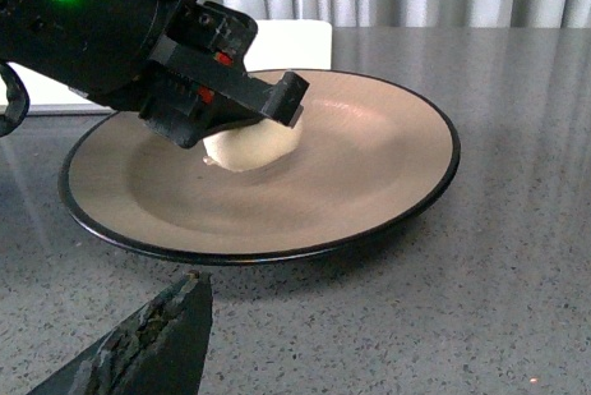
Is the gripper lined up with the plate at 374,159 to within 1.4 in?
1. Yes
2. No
2
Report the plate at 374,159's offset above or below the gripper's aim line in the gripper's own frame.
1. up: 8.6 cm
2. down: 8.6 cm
2
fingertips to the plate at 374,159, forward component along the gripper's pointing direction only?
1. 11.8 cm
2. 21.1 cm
2
